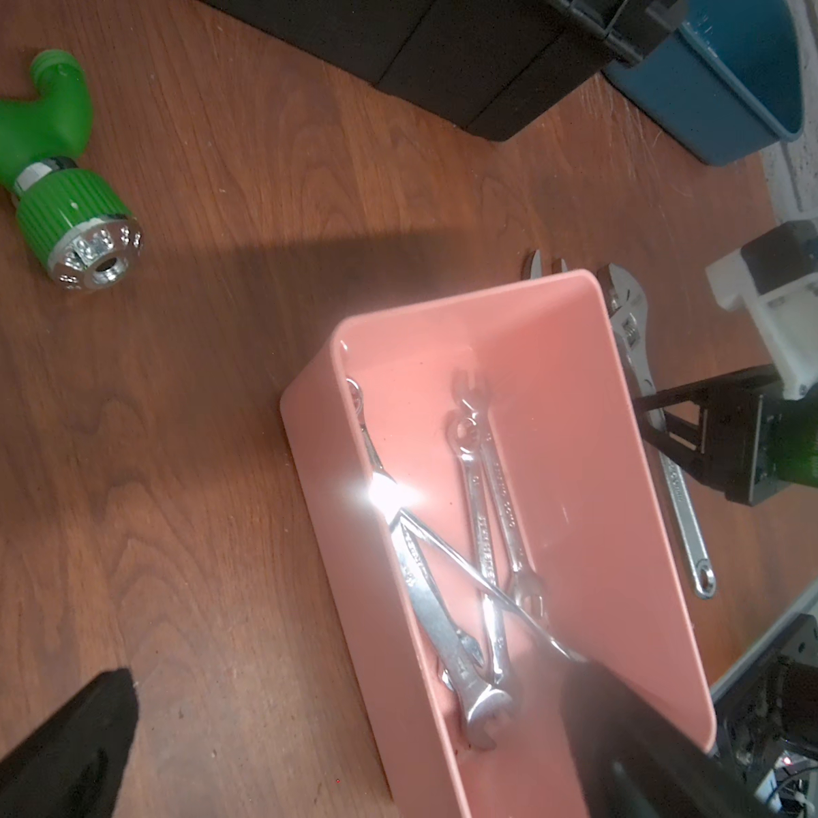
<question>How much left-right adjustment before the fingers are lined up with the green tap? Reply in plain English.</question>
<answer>My estimate is 126 millimeters left.</answer>
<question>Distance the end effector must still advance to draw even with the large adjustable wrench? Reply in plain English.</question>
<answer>I'd say 310 millimeters.</answer>
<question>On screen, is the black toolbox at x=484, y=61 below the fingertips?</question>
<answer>No.</answer>
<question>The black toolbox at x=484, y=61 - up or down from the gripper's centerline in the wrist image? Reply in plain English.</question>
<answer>Looks like up.</answer>
